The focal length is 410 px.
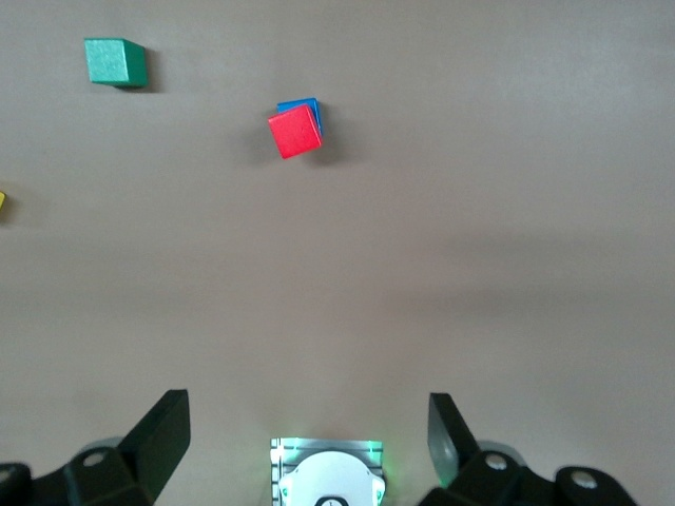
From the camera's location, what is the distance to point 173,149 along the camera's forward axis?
0.564 meters

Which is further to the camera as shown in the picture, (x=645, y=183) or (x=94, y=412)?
(x=94, y=412)

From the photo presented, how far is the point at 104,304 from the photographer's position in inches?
24.88

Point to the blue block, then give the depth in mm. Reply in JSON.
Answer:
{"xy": [287, 106], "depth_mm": 509}

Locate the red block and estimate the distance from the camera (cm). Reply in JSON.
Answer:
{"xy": [294, 132], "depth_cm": 46.7}

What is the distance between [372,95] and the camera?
0.544 metres

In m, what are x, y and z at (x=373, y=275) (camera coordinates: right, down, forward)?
(0.051, 0.032, 0.617)

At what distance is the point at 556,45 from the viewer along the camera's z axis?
1.723 ft

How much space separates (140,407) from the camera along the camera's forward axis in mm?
687

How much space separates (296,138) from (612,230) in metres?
0.477

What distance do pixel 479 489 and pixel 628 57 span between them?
0.636 m

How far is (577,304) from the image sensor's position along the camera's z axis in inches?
24.76

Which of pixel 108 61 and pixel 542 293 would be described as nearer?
pixel 108 61

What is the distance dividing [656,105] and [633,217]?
15.3 cm

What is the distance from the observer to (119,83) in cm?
50.9

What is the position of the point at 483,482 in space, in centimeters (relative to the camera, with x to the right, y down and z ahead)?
(3.5, 5.5, 9.8)

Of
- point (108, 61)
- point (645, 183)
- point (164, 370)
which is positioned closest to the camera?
point (108, 61)

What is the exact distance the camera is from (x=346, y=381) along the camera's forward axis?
0.671 metres

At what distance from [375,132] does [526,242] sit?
276mm
